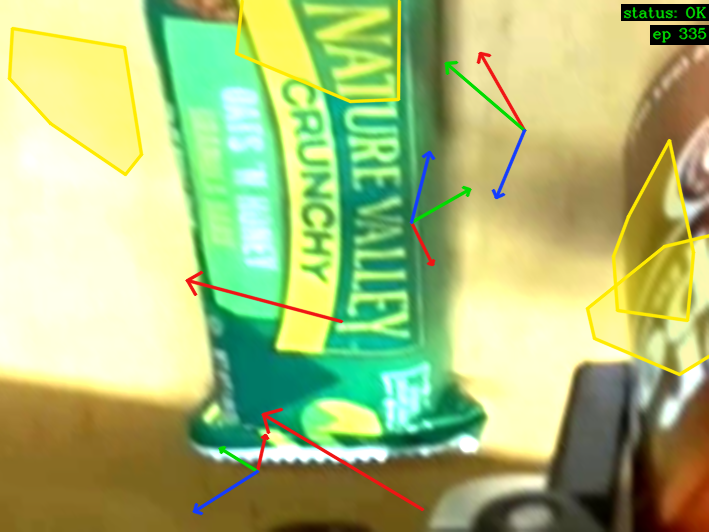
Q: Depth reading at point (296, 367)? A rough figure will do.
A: That's 23 cm.
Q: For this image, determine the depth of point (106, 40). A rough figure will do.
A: 23 cm from the camera.
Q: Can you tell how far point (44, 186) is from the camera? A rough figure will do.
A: I'd estimate 24 cm.
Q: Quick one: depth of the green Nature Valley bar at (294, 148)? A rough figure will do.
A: The green Nature Valley bar at (294, 148) sits about 20 cm away.
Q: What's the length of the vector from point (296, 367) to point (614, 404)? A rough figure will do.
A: Just about 9 cm.
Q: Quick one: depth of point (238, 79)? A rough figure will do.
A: Point (238, 79) sits about 20 cm away.
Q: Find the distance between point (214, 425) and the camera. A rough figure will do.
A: About 25 cm.
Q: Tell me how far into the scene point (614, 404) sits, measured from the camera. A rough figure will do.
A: Maybe 15 cm.
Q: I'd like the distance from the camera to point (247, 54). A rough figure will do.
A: That's 19 cm.
